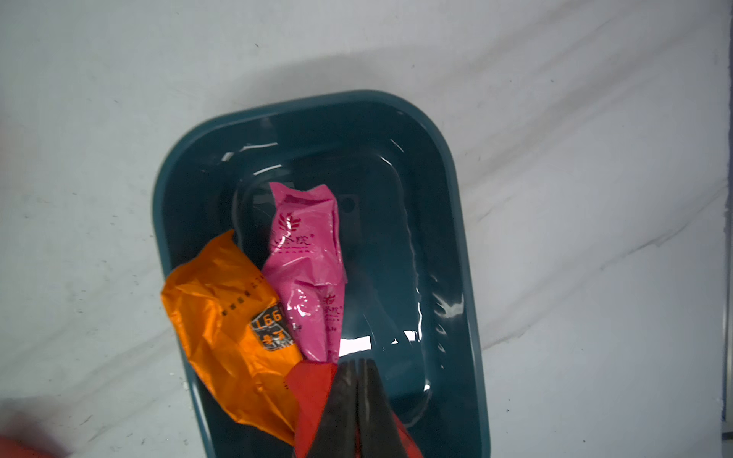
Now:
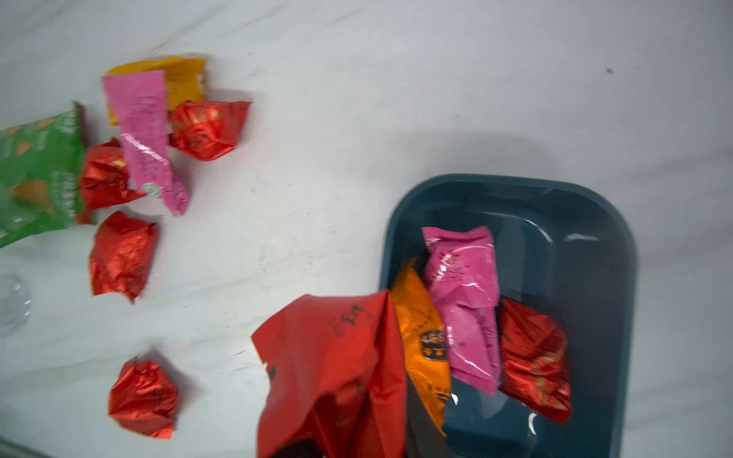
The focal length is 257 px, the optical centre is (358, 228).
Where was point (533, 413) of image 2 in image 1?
[429, 356]
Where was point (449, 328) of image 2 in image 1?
[288, 307]
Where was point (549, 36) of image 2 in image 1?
out of view
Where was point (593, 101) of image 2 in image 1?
out of view
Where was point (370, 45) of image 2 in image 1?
out of view
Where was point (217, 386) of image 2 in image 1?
out of view
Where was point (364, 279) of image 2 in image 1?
hidden
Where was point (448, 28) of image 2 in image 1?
out of view
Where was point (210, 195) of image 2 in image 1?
out of view
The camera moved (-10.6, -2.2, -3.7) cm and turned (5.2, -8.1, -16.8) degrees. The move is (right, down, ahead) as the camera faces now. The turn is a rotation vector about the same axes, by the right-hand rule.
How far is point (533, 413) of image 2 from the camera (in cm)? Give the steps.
Match in image 1: (429, 356)
Lens distortion: small, but non-square pixels can throw off triangulation
Depth ≈ 23.7 cm
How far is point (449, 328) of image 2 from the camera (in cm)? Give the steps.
Match in image 1: (288, 307)
Lens distortion: small, but non-square pixels can throw off triangulation
Depth ≈ 20.5 cm
